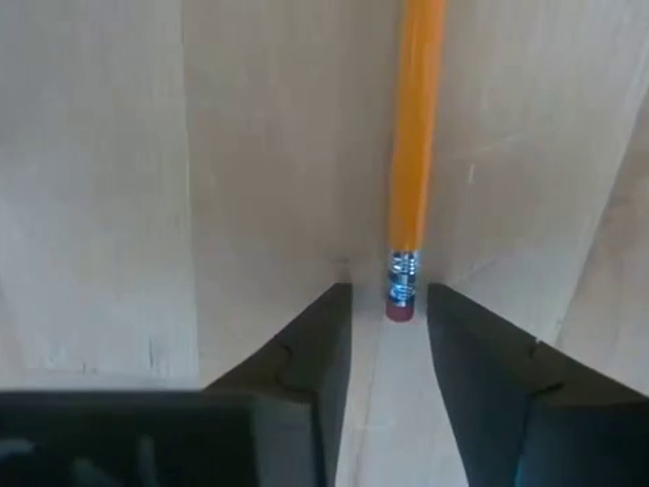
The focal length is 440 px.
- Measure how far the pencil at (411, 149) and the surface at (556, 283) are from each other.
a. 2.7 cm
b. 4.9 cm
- b
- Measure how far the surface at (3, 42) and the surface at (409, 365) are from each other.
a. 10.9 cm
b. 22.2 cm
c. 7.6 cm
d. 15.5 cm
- a
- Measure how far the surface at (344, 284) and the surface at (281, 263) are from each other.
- 1.5 cm
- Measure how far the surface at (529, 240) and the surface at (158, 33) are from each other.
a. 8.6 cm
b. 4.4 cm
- a
